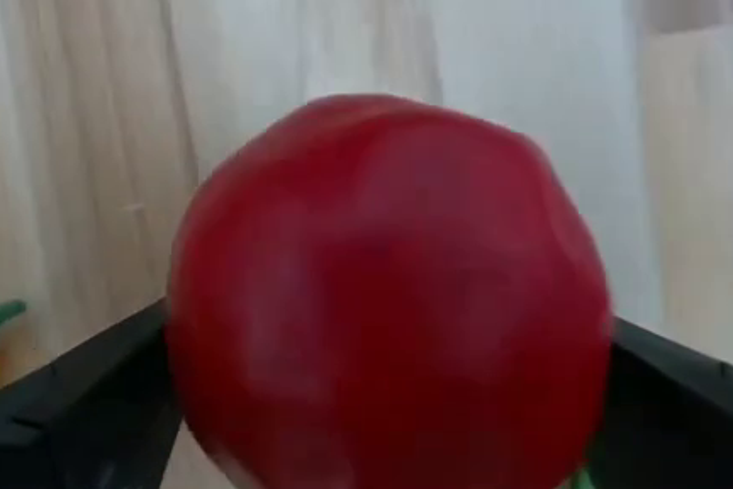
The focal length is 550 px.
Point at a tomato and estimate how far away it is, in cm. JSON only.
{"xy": [392, 321], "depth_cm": 6.5}
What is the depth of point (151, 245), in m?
0.114
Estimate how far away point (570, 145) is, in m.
0.121
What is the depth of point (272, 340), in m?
0.067
